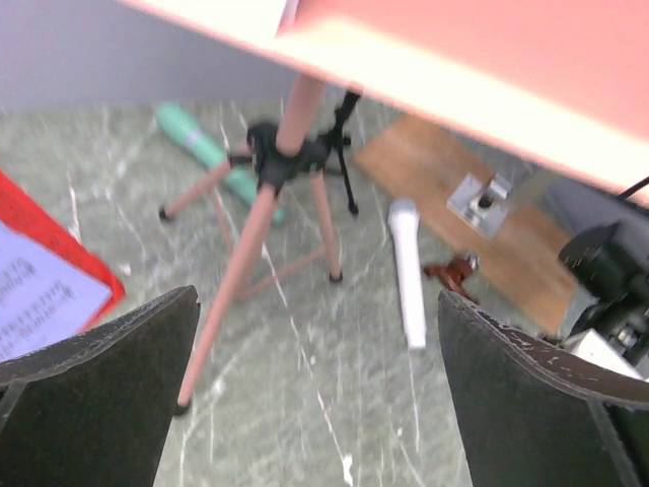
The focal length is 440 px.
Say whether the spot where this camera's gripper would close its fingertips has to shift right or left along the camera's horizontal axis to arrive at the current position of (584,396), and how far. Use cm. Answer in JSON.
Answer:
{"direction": "right", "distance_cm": 4.0}

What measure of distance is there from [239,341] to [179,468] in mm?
151

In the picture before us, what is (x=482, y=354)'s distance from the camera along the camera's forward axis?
0.10 meters

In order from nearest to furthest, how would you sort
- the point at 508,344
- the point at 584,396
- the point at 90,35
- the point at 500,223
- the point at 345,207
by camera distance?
the point at 584,396 < the point at 508,344 < the point at 90,35 < the point at 345,207 < the point at 500,223

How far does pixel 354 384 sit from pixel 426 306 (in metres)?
0.17

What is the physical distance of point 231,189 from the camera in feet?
2.12

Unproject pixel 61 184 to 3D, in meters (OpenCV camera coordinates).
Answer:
(-0.342, -0.077, 0.573)

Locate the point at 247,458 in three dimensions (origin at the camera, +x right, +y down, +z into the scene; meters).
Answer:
(-0.085, 0.239, 0.487)

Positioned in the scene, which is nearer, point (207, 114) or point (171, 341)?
point (171, 341)

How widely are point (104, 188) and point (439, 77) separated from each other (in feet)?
1.73

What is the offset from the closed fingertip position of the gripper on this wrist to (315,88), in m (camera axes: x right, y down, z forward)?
(-0.002, -0.111, 0.114)

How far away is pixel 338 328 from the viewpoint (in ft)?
1.95

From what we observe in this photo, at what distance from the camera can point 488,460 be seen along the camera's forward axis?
98mm

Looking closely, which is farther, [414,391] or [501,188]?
[501,188]

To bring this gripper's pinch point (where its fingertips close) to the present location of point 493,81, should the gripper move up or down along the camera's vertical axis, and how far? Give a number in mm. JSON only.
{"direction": "up", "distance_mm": 91}

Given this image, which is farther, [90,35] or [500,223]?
[500,223]

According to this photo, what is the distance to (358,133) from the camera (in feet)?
2.59

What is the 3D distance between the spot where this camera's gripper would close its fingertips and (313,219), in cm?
52.3

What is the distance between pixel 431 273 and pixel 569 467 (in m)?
0.62

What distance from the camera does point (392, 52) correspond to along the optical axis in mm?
188

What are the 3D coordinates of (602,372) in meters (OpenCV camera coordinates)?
(0.052, 0.024, 0.080)

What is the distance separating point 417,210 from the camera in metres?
0.69

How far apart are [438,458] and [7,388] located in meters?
0.58

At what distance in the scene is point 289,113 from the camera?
286 mm

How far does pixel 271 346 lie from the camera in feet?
1.82

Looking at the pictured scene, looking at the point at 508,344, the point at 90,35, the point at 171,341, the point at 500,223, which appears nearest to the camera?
the point at 508,344

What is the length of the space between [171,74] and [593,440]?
70.9 cm
